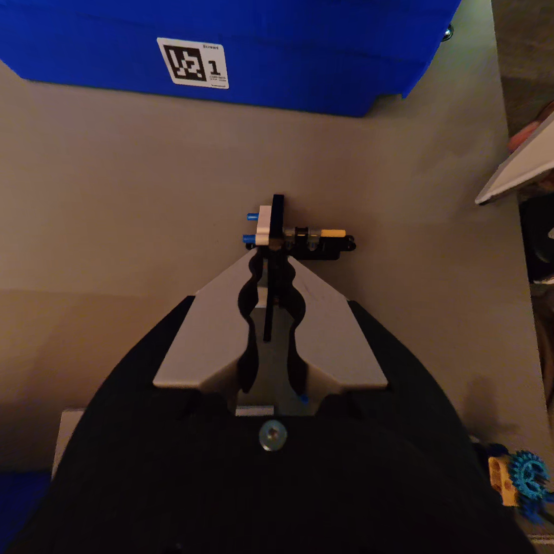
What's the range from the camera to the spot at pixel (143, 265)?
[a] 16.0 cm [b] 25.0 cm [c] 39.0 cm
a
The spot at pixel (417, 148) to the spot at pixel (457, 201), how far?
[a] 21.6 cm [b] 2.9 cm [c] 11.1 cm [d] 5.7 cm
d
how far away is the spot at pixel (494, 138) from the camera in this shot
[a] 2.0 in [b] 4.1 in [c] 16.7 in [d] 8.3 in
d
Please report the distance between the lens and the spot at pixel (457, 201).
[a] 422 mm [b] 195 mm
b
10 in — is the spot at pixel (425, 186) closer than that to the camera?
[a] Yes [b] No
a
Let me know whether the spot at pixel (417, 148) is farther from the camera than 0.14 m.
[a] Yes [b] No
a
